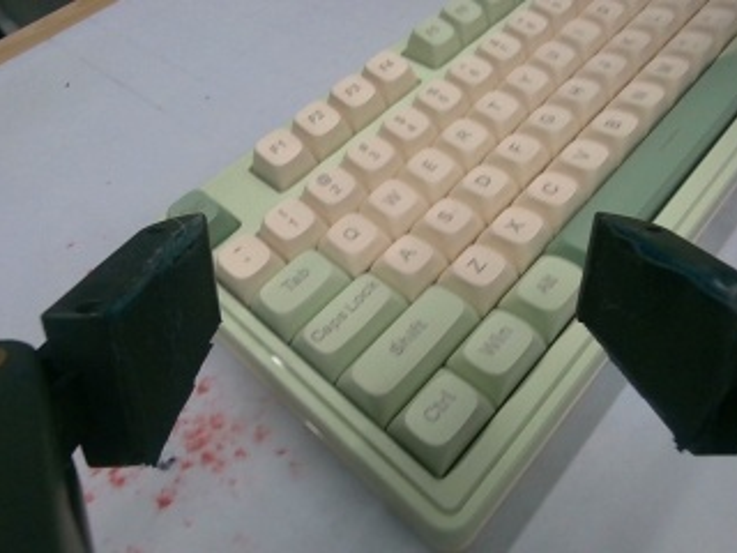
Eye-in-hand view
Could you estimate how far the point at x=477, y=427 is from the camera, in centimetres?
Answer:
12 cm
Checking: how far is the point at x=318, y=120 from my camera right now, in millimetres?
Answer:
183 mm
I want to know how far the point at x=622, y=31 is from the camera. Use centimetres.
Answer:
20 cm
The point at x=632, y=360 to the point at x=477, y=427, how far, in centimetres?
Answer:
5 cm
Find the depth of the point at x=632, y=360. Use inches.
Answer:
3 in
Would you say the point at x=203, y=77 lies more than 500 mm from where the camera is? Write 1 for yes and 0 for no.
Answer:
0
